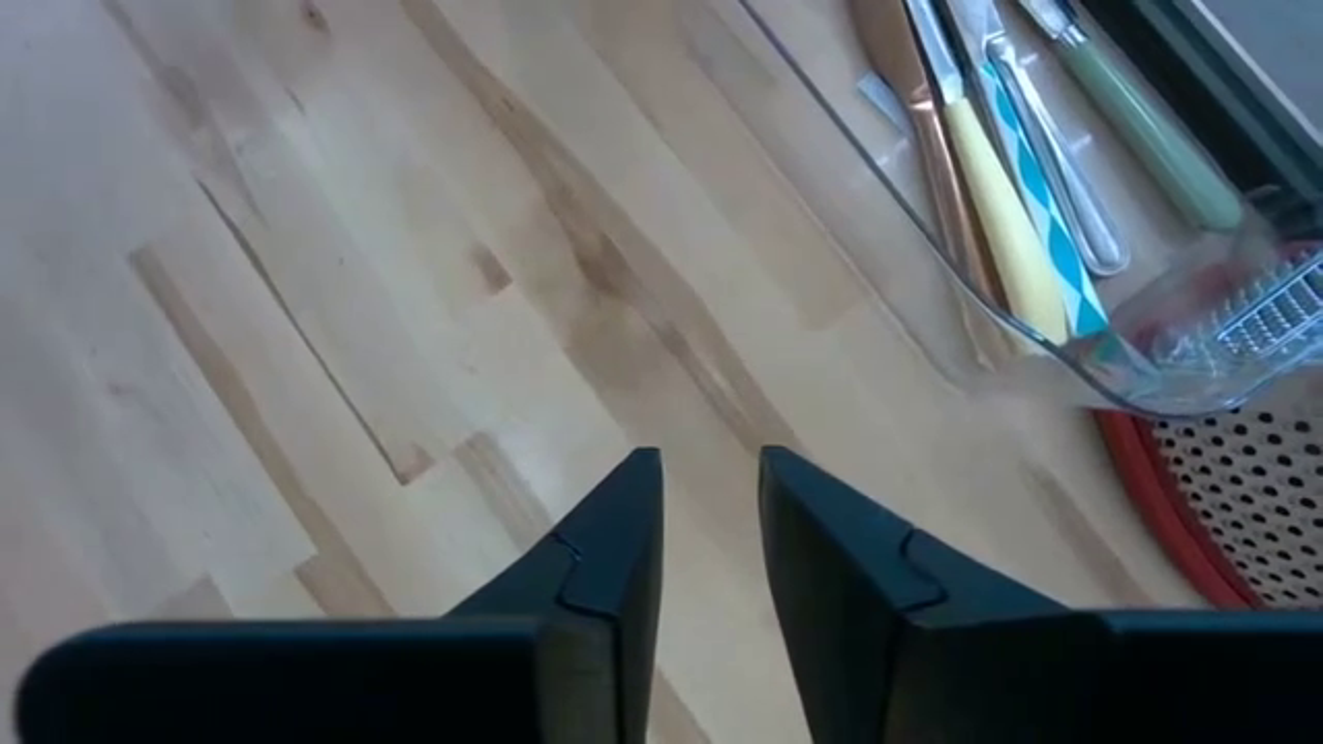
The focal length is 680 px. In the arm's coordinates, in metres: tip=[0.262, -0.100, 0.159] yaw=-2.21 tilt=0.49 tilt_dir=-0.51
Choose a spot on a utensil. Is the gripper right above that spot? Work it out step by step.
Utensil: at (1183, 172)
Spot straight below the gripper: (713, 465)
Gap right in the picture ≈ 0.194 m
Gap up in the picture ≈ 0.119 m
Picture right, in the arm's axes = (cos(yaw), sin(yaw)) = (cos(-2.21), sin(-2.21)) = (-0.597, -0.803)
Picture up, in the arm's axes = (-sin(yaw), cos(yaw)) = (0.803, -0.597)
Move = gap right * picture right + gap up * picture up = 0.194 * (-0.597, -0.803) + 0.119 * (0.803, -0.597) = (-0.020, -0.227) m
Target = tip + move = (0.262, -0.100) + (-0.020, -0.227) = (0.242, -0.327) m
Distance to move = sqrt((-0.020)^2 + (-0.227)^2) = 0.228 m
Lined up (within 0.02 m)? 0.228 >= 0.02, so no
